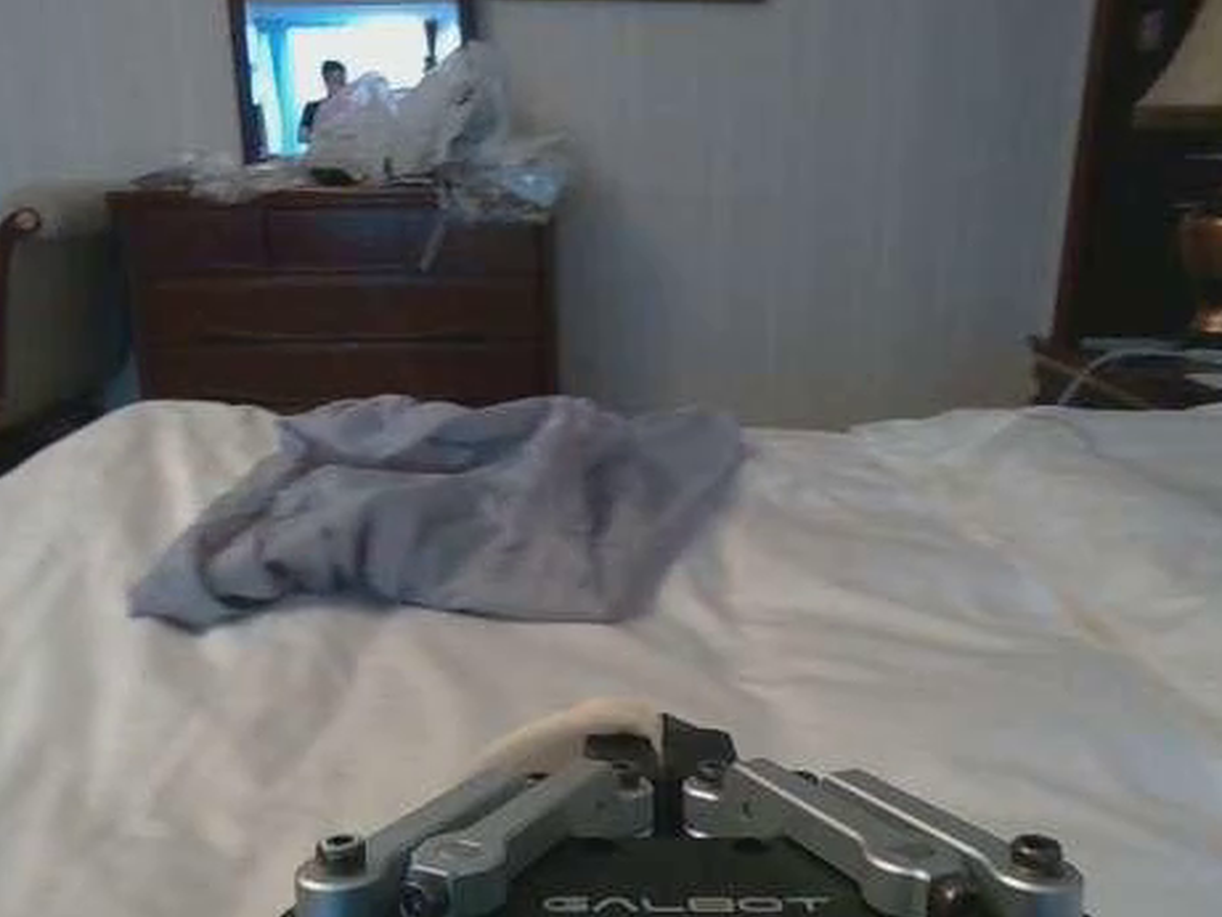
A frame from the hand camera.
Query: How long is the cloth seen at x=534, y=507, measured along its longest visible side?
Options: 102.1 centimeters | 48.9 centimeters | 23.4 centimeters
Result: 48.9 centimeters
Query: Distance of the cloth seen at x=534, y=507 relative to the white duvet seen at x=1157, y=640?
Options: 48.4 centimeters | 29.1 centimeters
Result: 48.4 centimeters
